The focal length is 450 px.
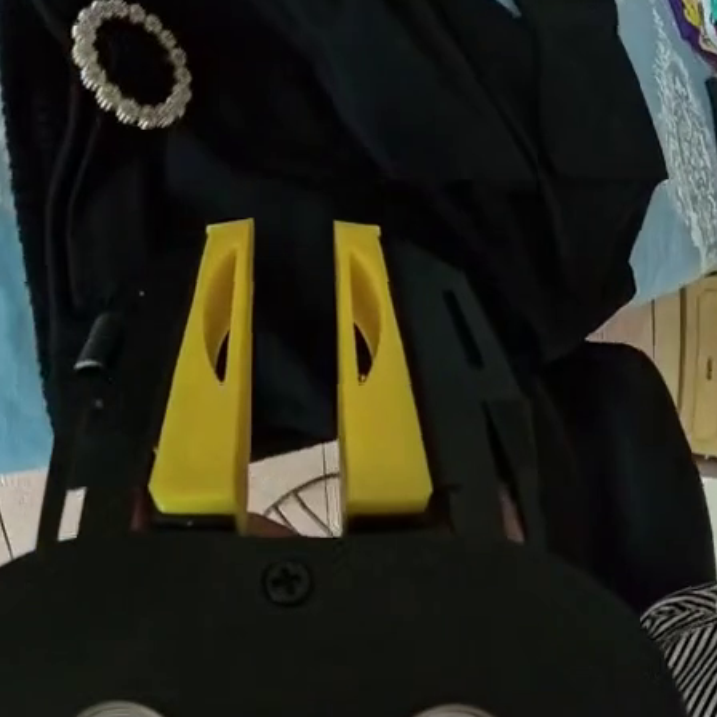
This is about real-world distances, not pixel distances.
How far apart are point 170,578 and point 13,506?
894 mm

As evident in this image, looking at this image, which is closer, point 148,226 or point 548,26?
point 148,226

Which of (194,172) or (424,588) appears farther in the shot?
(194,172)

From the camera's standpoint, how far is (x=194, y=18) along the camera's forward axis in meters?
0.192

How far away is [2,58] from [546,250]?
41.3 centimetres

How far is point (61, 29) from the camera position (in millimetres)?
147

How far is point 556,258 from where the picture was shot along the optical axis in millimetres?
379

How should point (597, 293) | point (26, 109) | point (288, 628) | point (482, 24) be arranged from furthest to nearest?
point (597, 293), point (482, 24), point (26, 109), point (288, 628)

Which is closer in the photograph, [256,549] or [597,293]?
[256,549]

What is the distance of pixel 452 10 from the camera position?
29.6 cm

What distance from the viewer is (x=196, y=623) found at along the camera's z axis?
0.050 metres

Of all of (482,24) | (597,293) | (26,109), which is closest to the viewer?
(26,109)

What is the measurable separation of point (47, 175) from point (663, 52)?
3.271 ft

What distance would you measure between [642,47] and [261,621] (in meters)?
0.893

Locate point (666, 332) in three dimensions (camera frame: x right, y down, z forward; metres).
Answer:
(1.426, -0.039, 1.854)

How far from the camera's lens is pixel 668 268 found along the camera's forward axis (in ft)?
1.930

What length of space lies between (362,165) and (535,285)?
7.37 inches

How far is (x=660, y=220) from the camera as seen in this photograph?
0.562m

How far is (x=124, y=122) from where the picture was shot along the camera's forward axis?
0.181 metres

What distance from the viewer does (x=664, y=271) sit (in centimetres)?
58.3

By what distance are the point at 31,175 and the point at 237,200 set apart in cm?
11.2

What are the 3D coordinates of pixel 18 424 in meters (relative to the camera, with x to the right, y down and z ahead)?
(-0.175, 0.046, 0.196)

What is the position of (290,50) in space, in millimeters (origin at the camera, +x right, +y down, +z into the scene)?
(-37, -186, 229)
